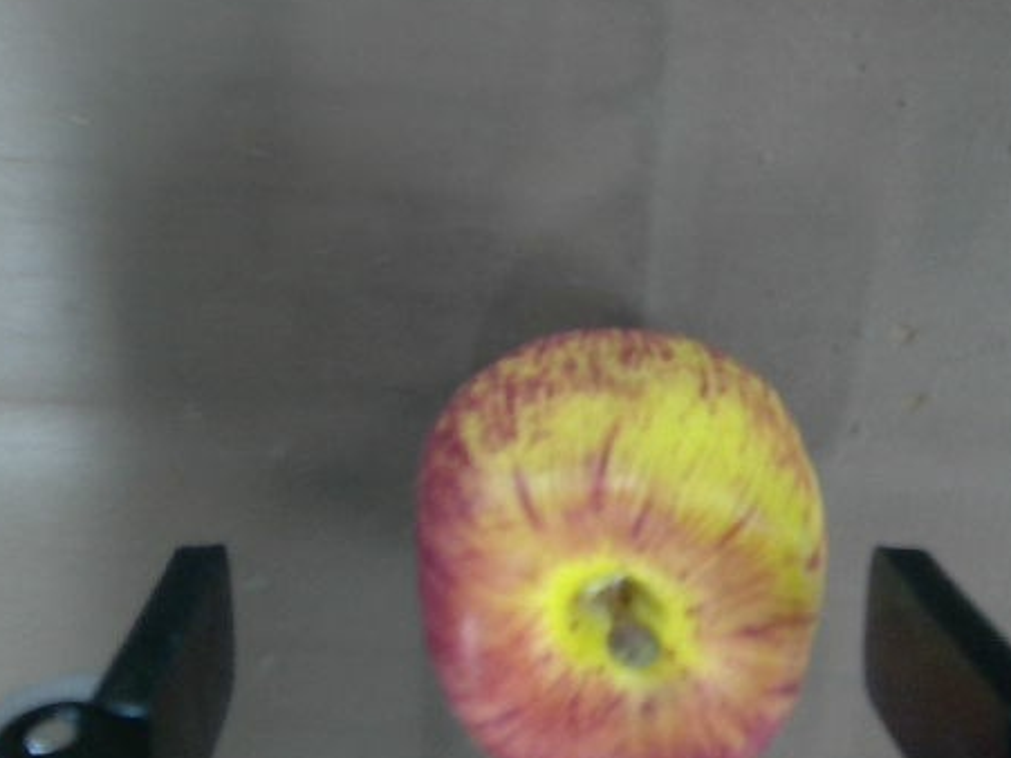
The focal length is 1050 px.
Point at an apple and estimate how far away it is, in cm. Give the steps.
Position in the image: (622, 537)
Edges: (420, 551), (826, 551)
Size in the image = 826 - 420 = 406 px
True size ≈ 5.8 cm
Distance from the camera = focal length · true size / size in the image = 1050 · 5.8 / 406 = 15.0 cm
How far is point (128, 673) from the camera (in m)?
0.108
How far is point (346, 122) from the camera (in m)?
0.191
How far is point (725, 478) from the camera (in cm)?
14.3
